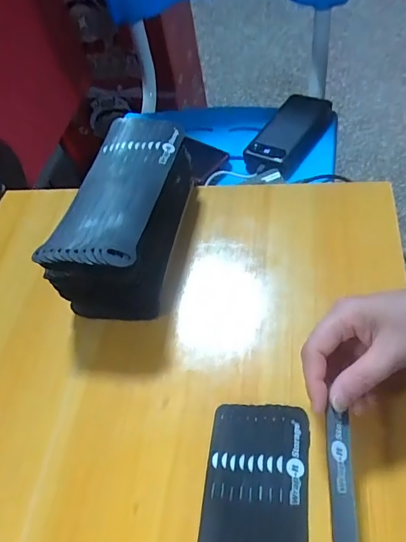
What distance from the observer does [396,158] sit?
1.360 m

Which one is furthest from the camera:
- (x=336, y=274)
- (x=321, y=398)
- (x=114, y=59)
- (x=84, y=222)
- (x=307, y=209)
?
(x=114, y=59)

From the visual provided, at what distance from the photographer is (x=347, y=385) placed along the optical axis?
0.281 metres

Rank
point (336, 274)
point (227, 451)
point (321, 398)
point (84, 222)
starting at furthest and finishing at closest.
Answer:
point (336, 274)
point (84, 222)
point (227, 451)
point (321, 398)

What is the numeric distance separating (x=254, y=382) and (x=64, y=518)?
0.181 meters

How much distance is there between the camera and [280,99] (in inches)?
81.96

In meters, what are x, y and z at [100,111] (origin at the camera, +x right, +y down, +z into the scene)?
(-0.358, -0.556, 1.479)

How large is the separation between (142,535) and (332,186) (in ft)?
1.296

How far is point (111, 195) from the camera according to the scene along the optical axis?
41.7 centimetres

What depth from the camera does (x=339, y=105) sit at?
5.658 ft

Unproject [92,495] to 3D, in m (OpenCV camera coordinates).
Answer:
(-0.086, 0.176, 0.332)

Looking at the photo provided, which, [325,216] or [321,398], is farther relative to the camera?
[325,216]

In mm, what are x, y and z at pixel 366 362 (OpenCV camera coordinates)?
(110, 62, 285)

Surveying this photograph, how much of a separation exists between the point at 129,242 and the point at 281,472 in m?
0.216

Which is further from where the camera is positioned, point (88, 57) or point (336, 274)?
point (88, 57)

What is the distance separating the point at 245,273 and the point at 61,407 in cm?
27.6

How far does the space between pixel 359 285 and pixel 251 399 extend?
306 millimetres

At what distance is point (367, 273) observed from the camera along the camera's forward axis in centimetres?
57.2

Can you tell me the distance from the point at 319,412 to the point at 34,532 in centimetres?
23.6

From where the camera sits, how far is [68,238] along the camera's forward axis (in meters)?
0.376

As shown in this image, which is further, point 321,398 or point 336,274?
point 336,274

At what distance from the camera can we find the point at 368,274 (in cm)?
57.3

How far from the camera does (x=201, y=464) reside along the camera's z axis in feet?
1.062
